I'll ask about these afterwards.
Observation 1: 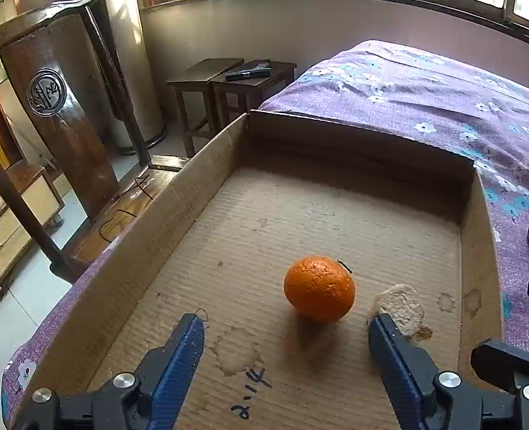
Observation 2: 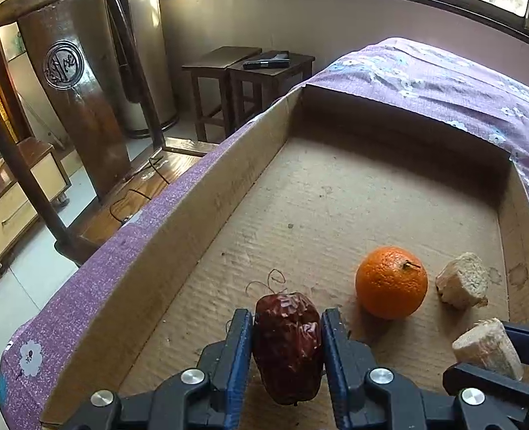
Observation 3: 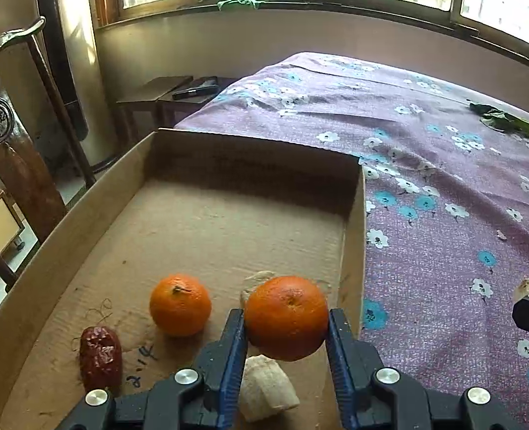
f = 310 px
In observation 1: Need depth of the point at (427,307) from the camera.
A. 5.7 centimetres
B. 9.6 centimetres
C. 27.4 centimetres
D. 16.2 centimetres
D.
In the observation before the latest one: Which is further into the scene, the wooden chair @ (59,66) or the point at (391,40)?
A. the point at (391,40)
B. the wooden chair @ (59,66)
A.
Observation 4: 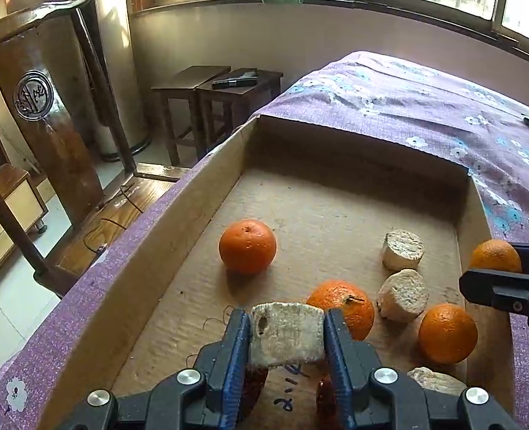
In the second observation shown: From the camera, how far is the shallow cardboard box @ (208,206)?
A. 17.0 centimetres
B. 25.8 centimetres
A.
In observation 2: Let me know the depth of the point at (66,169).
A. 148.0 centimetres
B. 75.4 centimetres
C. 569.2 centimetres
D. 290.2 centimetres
A.
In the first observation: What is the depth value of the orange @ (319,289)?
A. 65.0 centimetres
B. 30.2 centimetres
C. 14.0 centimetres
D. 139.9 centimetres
C.
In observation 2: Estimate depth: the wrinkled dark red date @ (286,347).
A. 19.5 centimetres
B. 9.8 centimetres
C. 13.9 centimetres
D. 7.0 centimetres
B.
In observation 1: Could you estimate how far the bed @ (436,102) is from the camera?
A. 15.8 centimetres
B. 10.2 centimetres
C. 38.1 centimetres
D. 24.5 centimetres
C.
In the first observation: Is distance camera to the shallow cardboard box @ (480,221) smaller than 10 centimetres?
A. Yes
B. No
B.
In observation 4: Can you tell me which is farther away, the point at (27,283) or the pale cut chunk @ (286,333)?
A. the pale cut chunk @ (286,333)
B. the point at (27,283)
B.
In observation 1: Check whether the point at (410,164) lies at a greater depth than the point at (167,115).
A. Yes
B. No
B.
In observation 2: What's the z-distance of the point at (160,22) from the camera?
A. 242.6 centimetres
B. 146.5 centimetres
B.
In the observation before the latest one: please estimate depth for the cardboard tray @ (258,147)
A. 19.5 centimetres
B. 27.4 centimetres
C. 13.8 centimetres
B.
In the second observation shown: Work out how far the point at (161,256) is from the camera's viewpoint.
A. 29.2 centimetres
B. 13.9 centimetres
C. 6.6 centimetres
B.
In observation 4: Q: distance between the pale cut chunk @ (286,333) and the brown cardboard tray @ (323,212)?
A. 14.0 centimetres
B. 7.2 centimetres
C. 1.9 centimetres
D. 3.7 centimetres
A.
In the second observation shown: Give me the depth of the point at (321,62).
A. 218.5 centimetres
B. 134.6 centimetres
B.
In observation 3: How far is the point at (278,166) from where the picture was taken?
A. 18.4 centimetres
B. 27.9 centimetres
B.
